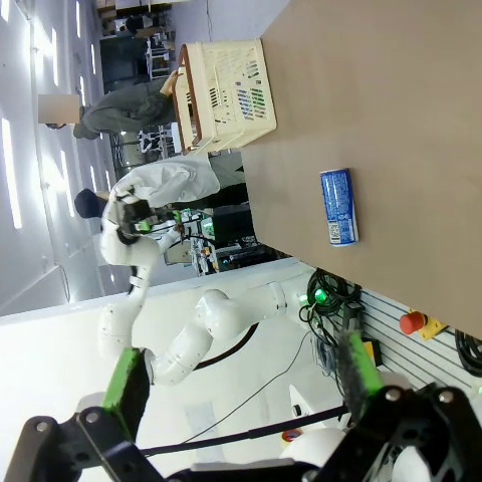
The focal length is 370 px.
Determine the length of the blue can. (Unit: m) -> I'd say 0.133 m.
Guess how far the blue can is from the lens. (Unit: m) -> It's 0.616 m away.
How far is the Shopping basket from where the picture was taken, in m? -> 0.847 m, roughly.
